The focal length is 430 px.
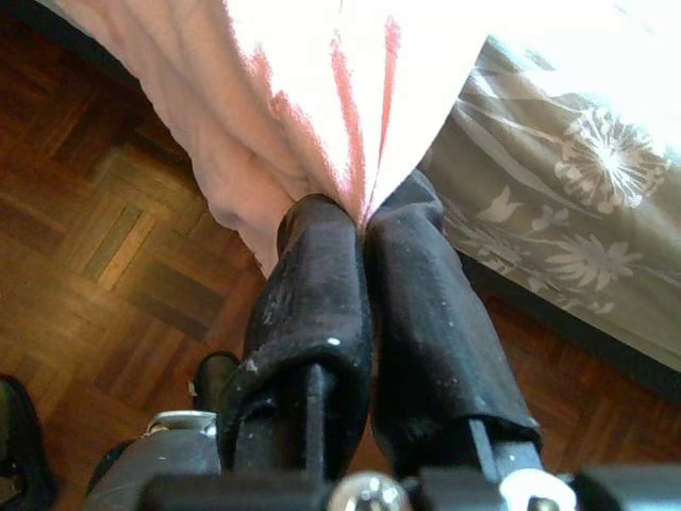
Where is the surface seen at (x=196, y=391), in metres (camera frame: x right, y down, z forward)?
(-0.211, 0.210, 0.636)

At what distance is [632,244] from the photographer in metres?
0.377

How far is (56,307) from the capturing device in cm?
63.2

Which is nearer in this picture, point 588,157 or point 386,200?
point 386,200

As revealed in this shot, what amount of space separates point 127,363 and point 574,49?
68.0cm

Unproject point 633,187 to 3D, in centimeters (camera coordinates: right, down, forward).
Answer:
(24.2, -5.2, 34.1)

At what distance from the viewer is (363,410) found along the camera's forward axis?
74 millimetres

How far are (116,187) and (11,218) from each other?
15.1 cm

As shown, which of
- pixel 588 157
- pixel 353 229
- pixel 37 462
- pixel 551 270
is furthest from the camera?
pixel 37 462

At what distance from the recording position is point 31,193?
2.077 feet

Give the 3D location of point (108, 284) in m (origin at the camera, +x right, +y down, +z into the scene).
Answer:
(-0.350, 0.051, 0.648)

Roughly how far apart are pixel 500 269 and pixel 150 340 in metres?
0.518

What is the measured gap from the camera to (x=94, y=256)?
25.46 inches

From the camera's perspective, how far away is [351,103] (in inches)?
3.08

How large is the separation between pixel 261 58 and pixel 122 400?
69.0 centimetres

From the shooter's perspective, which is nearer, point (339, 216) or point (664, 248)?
point (339, 216)

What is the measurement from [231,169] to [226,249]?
591 millimetres

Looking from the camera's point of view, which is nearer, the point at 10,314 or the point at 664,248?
the point at 664,248

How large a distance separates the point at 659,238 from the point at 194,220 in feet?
1.962

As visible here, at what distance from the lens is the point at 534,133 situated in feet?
1.083

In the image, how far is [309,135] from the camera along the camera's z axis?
77 mm

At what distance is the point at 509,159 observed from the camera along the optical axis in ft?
1.137

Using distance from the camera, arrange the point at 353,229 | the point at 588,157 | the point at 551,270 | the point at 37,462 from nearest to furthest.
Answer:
the point at 353,229 < the point at 588,157 < the point at 551,270 < the point at 37,462
